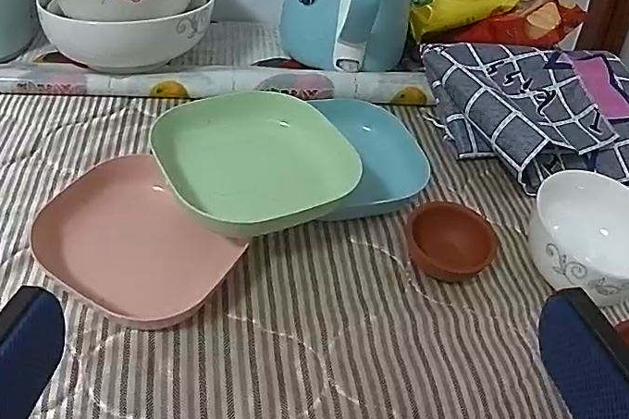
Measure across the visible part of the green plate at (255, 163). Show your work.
Real size ≈ 13.9 cm
Edges: (169, 186), (343, 134)
Size in the image = √((343 − 169)² + (186 − 134)²) = 182 px
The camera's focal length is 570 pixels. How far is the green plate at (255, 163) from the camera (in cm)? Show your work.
Distance from the camera = focal length × real size ÷ size in the image = 570 × 13.9 ÷ 182 = 43.5 cm
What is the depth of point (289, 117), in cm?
47.0
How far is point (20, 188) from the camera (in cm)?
43.2
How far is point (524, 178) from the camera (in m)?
0.51
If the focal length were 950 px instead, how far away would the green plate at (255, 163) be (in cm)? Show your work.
Distance from the camera = focal length × real size ÷ size in the image = 950 × 13.9 ÷ 182 = 72.6 cm
